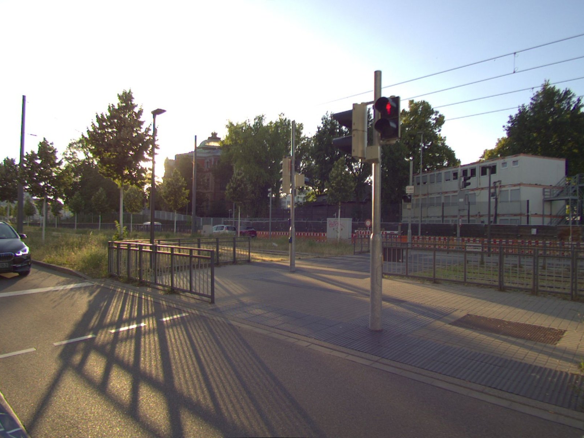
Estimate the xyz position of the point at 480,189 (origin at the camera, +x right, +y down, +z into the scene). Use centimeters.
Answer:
(1995, -298, 3968)

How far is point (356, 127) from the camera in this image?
5078mm

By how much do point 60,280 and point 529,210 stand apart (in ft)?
115

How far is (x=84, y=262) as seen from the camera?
12304 mm

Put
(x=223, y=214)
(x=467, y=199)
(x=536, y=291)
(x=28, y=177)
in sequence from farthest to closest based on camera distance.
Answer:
(x=223, y=214) > (x=467, y=199) > (x=28, y=177) > (x=536, y=291)

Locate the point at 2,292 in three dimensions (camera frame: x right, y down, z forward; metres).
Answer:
(-6.29, 1.55, 7.61)

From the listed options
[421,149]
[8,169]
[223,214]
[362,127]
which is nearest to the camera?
[362,127]

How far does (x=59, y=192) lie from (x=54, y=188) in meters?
0.38

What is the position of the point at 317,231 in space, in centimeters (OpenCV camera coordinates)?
(306, 147, 4408)

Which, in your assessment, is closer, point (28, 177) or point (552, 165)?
point (28, 177)

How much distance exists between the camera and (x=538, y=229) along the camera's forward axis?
96.8 ft

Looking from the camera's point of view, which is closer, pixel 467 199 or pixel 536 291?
pixel 536 291

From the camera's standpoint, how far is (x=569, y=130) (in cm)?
4167

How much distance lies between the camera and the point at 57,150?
19.7 metres

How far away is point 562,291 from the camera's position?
892 cm

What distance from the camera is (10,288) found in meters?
8.07

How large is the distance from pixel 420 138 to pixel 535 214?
79.2 feet

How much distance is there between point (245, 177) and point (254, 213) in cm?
3729

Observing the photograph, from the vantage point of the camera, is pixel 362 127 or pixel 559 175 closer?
pixel 362 127

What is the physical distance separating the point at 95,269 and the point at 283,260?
7.08 metres

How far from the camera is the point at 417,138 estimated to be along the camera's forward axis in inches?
2254

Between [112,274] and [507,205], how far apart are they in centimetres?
3791

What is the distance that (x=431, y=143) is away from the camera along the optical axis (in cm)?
5871
